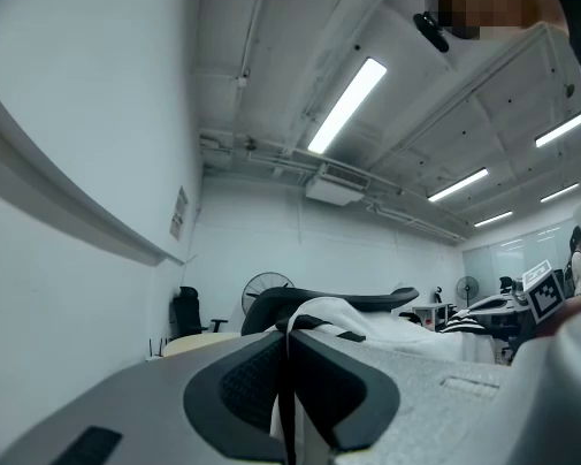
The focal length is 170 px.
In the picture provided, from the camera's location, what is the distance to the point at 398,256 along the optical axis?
12.672 feet

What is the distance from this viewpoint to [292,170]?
2964 mm

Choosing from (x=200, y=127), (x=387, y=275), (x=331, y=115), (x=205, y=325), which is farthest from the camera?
(x=387, y=275)

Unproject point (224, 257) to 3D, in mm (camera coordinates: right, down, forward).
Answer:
(-992, 370, 2518)

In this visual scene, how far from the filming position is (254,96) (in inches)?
71.39

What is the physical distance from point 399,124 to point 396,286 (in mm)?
3275

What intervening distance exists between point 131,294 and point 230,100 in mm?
2206

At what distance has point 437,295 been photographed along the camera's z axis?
12.770 feet

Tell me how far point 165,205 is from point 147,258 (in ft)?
1.738

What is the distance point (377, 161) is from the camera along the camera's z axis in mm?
3052

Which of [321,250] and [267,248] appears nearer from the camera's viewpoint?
[267,248]

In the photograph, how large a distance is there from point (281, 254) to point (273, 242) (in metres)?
0.250

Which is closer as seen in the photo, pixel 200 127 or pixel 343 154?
pixel 200 127

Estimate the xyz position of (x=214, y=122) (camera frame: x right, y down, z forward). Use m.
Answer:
(-0.976, -1.441, 1.964)

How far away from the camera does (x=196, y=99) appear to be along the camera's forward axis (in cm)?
157.2

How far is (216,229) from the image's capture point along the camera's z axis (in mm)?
2599

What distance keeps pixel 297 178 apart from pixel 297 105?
148.3cm

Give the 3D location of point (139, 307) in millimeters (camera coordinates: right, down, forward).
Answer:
(-1327, 649, 1161)

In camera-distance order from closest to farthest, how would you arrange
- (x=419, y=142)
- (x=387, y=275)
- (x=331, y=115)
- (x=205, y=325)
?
1. (x=331, y=115)
2. (x=205, y=325)
3. (x=419, y=142)
4. (x=387, y=275)

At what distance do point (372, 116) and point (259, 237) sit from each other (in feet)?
8.411

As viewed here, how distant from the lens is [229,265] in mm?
2509

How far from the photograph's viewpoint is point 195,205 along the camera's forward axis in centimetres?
243.4

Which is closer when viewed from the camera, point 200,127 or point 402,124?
point 200,127
